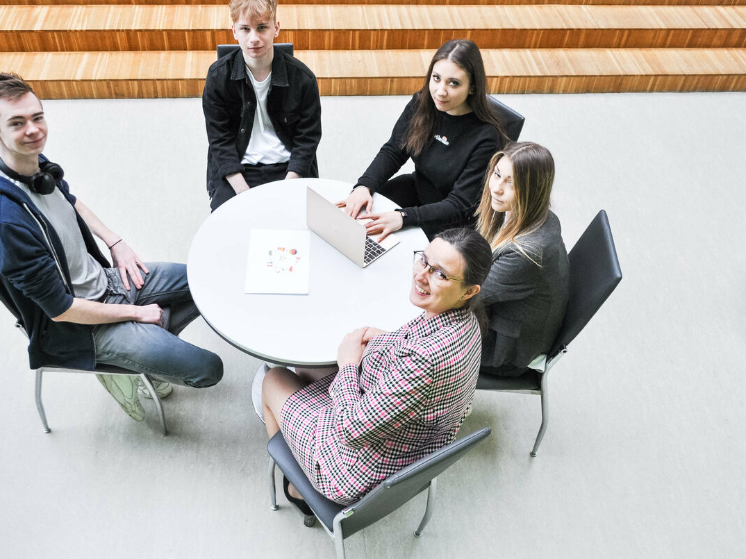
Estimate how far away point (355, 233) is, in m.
2.189
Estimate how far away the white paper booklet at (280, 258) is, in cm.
219.7
